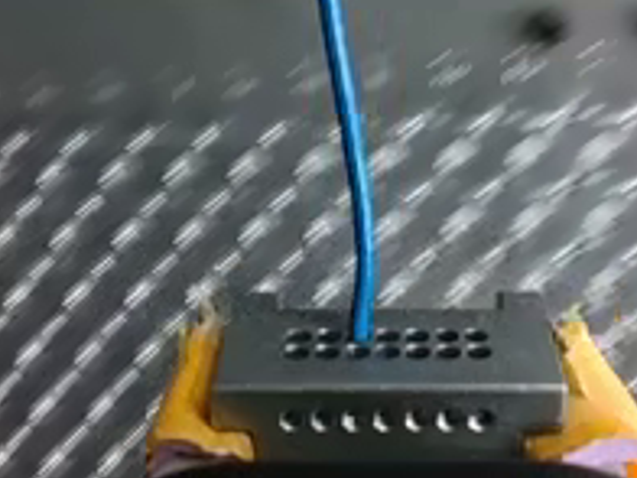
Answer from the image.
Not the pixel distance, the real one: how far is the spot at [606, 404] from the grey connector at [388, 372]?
It's about 2.7 cm.
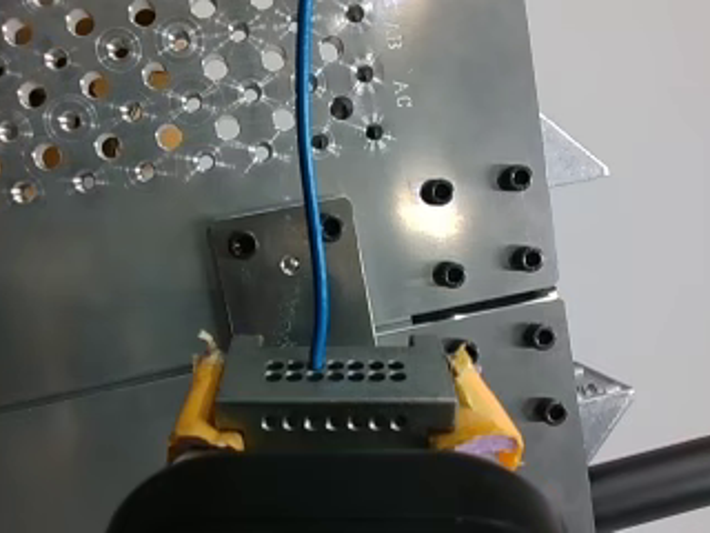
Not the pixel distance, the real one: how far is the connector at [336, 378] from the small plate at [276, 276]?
It's about 11.5 cm.
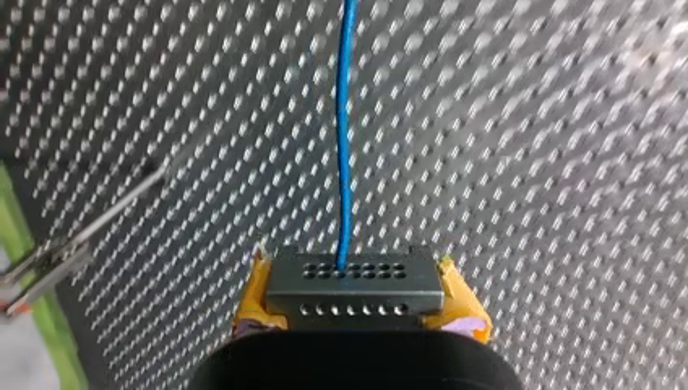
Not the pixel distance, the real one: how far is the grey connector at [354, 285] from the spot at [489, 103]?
It's about 22.2 cm.
